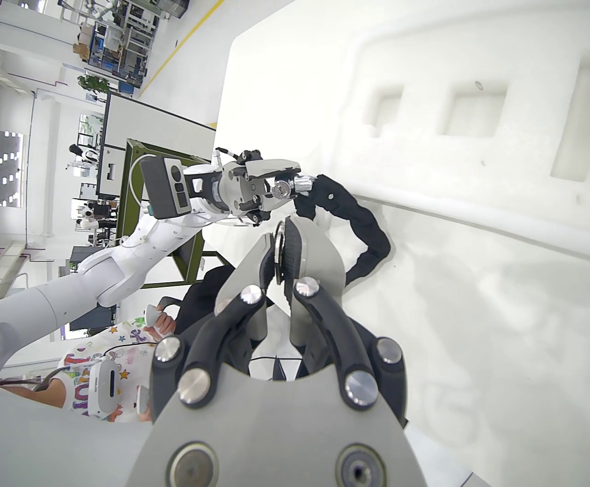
Point <45, 168> sits four hundred sixty-seven centimetres from the camera.
The estimated depth of point <211, 348> from the camera is seven centimetres.
From where the picture was taken, point <457, 434> is about twenty-two centimetres away.
The camera is separated from point <465, 347> by twenty-two centimetres.
As for point <93, 53> and point <503, 229>, the farther away is point <93, 53>.
Point <448, 440> appears at a camera distance of twenty-two centimetres.
